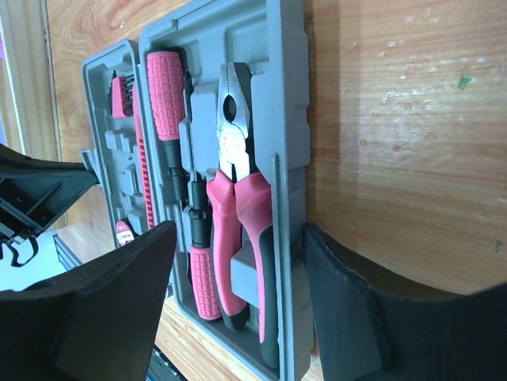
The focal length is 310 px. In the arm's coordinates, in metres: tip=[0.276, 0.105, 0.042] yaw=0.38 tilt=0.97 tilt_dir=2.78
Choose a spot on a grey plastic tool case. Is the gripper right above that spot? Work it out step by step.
Grey plastic tool case: pixel (259, 33)
Spot straight below the gripper: (242, 227)
Offset right in the image ≈ -0.009 m, ignoring height (the point only appears right of the landing spot because of the viewpoint)
Offset up in the image ≈ 0.090 m
Image right, in the arm's axes = (cos(yaw), sin(yaw)) = (cos(0.38), sin(0.38)) = (0.929, 0.371)
Image up, in the arm's axes = (-sin(yaw), cos(yaw)) = (-0.371, 0.929)
Move = offset right × image right + offset up × image up = -0.009 × (0.929, 0.371) + 0.090 × (-0.371, 0.929) = (-0.042, 0.080) m
Goal = tip + move = (0.276, 0.105) + (-0.042, 0.080) = (0.234, 0.185) m
Distance to move = √((-0.042)² + 0.080²) = 0.090 m
Lined up (within 0.02 m)? 0.090 ≥ 0.02, so no
